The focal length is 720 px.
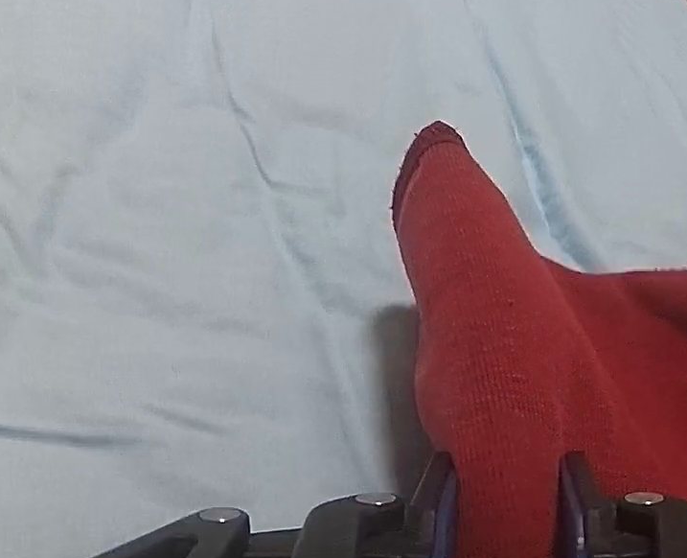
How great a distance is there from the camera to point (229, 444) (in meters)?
0.21

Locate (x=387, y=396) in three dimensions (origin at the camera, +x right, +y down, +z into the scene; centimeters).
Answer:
(1.5, 4.0, 24.4)

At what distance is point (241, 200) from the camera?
0.30 m

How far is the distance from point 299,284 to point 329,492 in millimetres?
89

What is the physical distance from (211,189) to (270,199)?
26 mm

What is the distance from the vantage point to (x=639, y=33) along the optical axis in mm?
683

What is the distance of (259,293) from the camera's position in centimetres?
26.2

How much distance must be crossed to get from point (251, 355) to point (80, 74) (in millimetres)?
182

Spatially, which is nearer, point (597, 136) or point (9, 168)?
point (9, 168)

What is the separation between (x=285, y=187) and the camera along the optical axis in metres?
0.31

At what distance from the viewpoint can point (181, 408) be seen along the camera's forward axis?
215 mm

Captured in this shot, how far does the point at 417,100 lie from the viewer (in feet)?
1.36

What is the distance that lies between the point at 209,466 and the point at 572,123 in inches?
14.40

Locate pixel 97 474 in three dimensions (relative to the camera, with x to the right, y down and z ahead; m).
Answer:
(-0.072, 0.053, 0.190)

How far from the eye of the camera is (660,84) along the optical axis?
59.9 cm

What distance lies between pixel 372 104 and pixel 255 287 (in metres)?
0.17

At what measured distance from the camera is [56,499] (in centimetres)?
17.9

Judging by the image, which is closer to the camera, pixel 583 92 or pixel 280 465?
pixel 280 465

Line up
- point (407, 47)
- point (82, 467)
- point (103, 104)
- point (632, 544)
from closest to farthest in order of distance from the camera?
1. point (632, 544)
2. point (82, 467)
3. point (103, 104)
4. point (407, 47)

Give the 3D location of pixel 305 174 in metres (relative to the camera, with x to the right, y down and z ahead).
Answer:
(-0.018, -0.047, 0.325)

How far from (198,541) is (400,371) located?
0.17m

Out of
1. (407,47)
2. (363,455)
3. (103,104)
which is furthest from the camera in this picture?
(407,47)

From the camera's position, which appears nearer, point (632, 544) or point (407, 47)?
point (632, 544)
